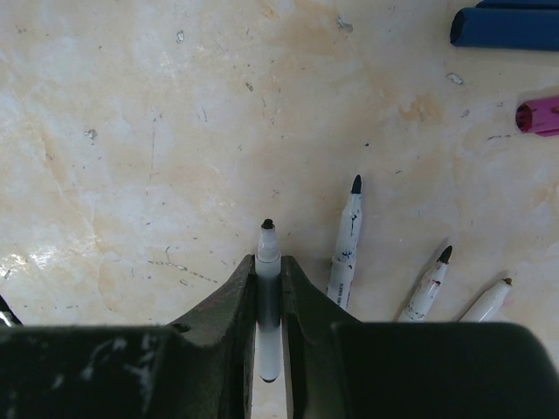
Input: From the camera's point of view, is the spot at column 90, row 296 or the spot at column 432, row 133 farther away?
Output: The spot at column 90, row 296, it's more distant.
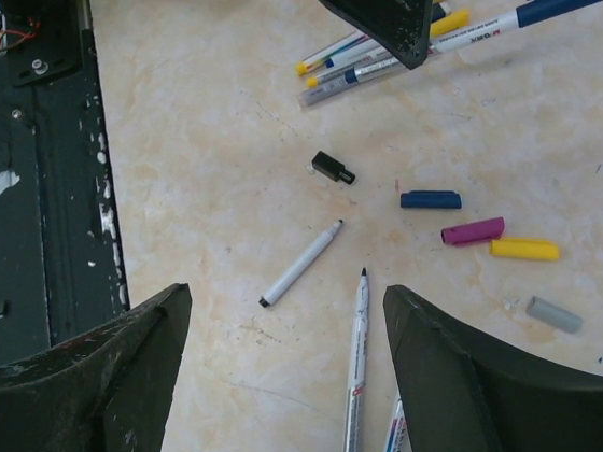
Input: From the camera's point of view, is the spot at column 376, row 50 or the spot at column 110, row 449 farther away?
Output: The spot at column 376, row 50, it's more distant.
